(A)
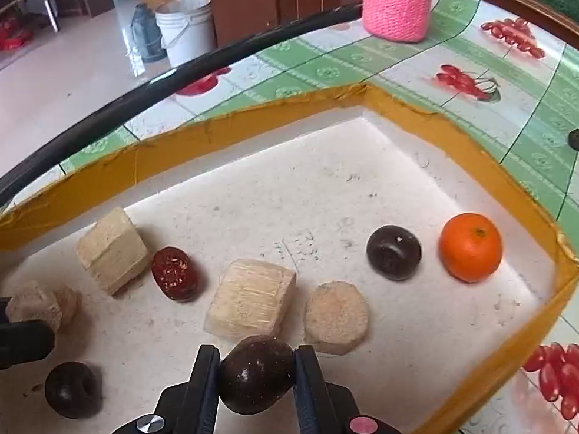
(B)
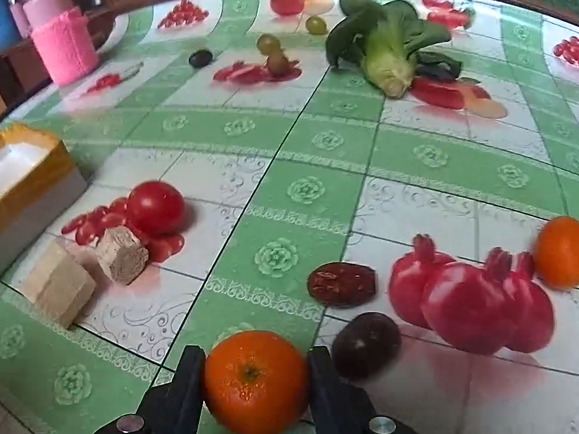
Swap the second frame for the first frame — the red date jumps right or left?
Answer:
left
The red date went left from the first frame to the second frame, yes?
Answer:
no
